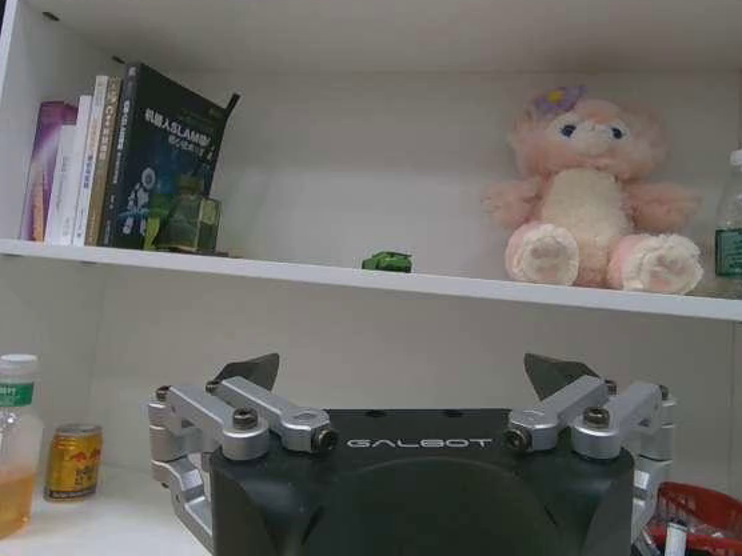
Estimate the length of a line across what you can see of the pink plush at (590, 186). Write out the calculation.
Physical span ~ 20.4 cm
Endpoints: (514, 181), (695, 195)
Span in pixels = sqrt((695 - 514)**2 + (195 - 181)**2) = 182 px
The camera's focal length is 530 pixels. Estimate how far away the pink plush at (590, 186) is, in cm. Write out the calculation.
Distance from the camera = focal length * physical span / span in pixels = 530 * 20.4 / 182 = 59.4 cm
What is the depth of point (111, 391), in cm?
87.2
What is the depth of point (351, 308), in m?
0.80
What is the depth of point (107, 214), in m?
0.69
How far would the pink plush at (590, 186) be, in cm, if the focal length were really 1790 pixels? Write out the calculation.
Distance from the camera = focal length * physical span / span in pixels = 1790 * 20.4 / 182 = 200.6 cm
